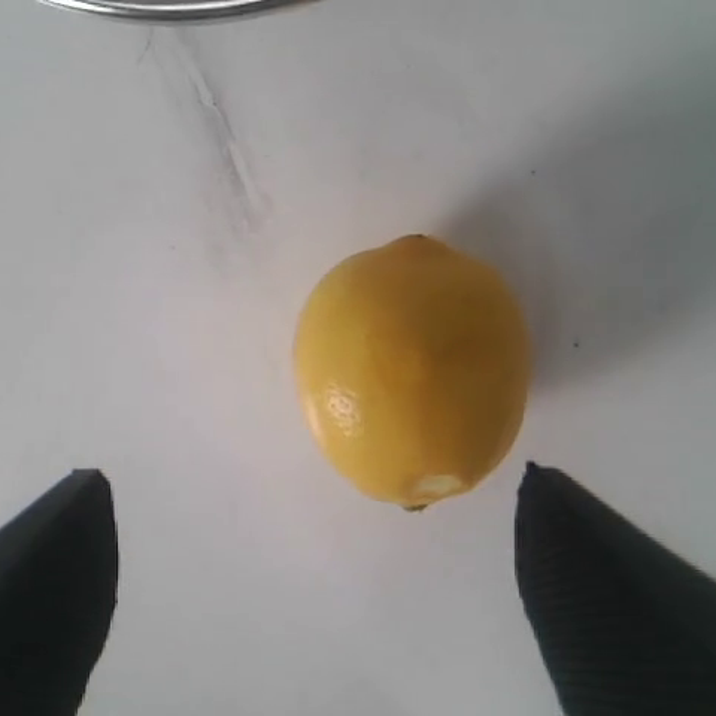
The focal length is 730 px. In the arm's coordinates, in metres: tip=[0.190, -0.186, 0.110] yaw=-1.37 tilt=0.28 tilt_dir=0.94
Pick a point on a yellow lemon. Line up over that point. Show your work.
Yellow lemon: pixel (412, 370)
Spot straight below the gripper: (351, 437)
Offset right in the image ≈ 0.014 m
Offset up in the image ≈ 0.017 m
Image right, in the arm's axes = (cos(yaw), sin(yaw)) = (cos(-1.37), sin(-1.37)) = (0.199, -0.980)
Image up, in the arm's axes = (-sin(yaw), cos(yaw)) = (0.980, 0.199)
Move = offset right × image right + offset up × image up = 0.014 × (0.199, -0.980) + 0.017 × (0.980, 0.199) = (0.019, -0.010) m
New position = tip + move = (0.190, -0.186) + (0.019, -0.010) = (0.209, -0.196) m
Length of the move = √(0.019² + (-0.010)²) = 0.021 m
Lined up before moving (within 0.02 m)? 0.021 ≥ 0.02, so no
